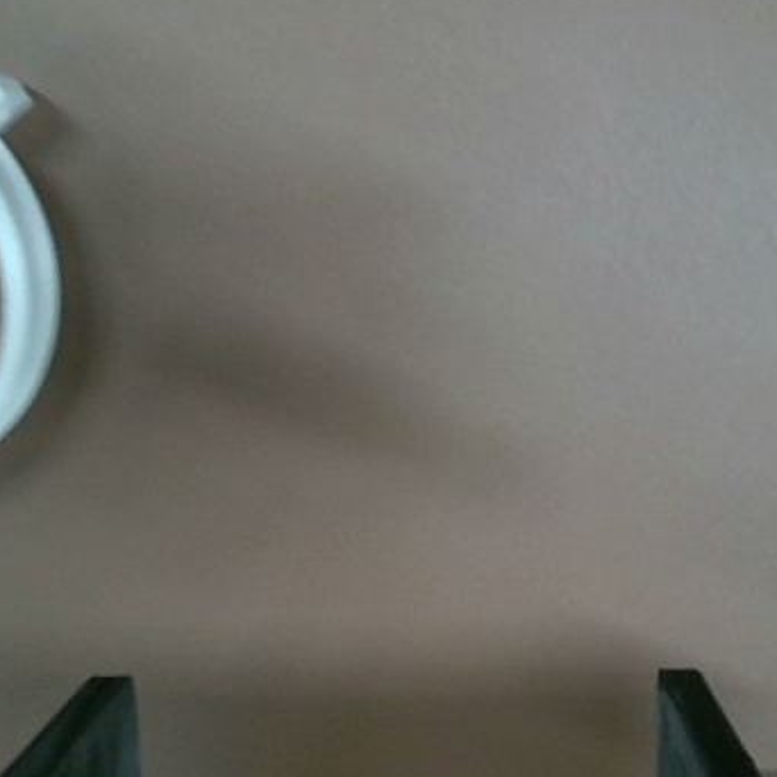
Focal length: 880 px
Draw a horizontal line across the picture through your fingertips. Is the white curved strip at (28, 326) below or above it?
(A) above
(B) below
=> (A)
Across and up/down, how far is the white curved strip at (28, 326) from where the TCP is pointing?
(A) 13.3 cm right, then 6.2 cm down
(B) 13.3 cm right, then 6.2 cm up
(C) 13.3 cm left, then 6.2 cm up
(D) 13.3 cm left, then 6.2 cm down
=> (C)
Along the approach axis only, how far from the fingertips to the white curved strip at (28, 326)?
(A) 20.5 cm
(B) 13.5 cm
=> (B)
